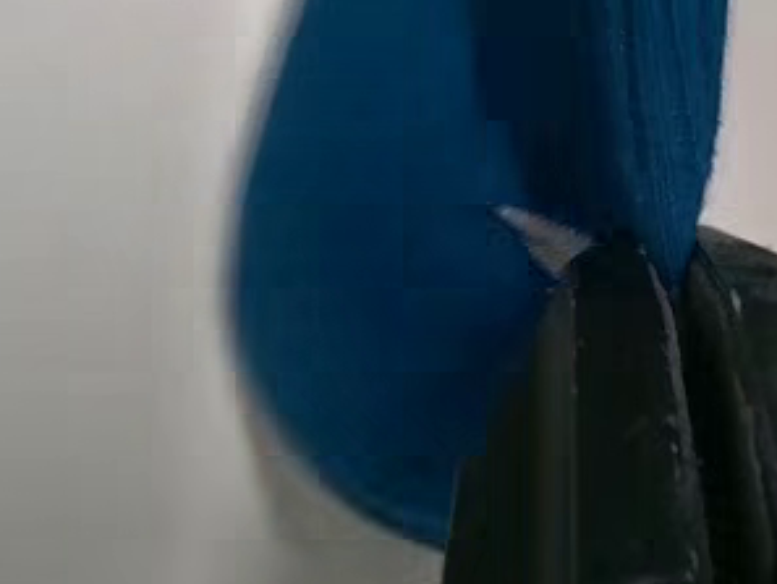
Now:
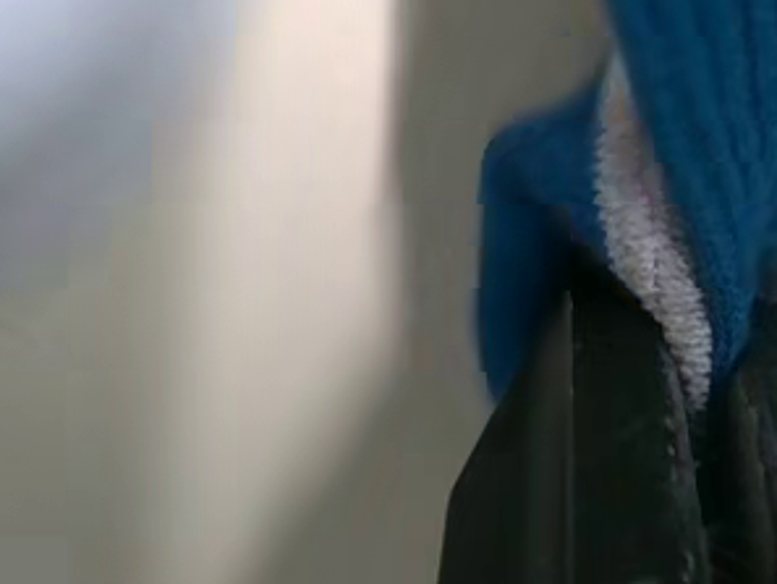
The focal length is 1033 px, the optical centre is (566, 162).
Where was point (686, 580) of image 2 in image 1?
on the gripper
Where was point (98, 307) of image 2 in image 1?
out of view
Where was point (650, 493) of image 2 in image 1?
on the gripper
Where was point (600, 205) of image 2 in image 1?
moved
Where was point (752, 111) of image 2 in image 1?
moved
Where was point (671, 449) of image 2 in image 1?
on the gripper
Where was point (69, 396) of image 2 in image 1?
out of view
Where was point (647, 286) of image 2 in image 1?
moved
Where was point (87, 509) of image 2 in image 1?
out of view
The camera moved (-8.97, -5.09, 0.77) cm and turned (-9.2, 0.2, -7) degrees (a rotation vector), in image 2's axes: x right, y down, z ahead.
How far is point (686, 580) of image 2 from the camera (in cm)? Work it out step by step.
In image 1: it moves with the camera, so can't triangulate
Depth by eye ≈ 5.8 cm
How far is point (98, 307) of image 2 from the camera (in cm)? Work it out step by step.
In image 1: out of view, so can't triangulate
Depth by eye ≈ 8.7 cm
